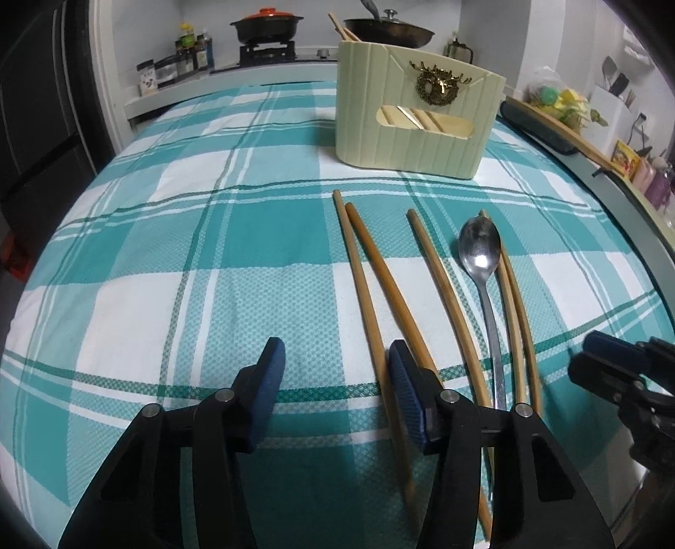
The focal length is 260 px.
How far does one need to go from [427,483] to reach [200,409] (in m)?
0.10

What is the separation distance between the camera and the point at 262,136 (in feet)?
0.92

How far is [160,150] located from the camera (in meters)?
0.28

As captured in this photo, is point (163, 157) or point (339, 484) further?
point (163, 157)

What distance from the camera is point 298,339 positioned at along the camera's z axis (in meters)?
0.13

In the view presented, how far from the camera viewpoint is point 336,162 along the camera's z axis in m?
0.24

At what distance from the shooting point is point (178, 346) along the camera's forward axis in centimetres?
11.9

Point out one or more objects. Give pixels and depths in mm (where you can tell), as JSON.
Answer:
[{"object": "teal checked cloth", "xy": [168, 236], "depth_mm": 169}, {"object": "metal spoon", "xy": [481, 253], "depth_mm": 151}, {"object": "pan", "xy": [390, 30]}, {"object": "red-lidded pot", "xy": [267, 25]}, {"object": "pale green utensil holder", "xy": [413, 118], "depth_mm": 194}]

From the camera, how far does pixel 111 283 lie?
14.0cm

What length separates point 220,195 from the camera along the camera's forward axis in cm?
20.1

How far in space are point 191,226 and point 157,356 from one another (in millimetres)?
105

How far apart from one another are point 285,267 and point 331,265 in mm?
28

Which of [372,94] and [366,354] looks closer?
[366,354]

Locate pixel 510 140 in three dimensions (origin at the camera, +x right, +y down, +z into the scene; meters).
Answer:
(0.343, -0.272, 0.371)

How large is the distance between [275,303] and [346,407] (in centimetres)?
6.7

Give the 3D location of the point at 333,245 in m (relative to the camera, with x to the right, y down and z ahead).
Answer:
(-0.001, -0.022, 0.168)

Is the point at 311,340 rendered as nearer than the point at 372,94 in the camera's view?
Yes

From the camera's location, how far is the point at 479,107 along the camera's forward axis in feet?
0.57
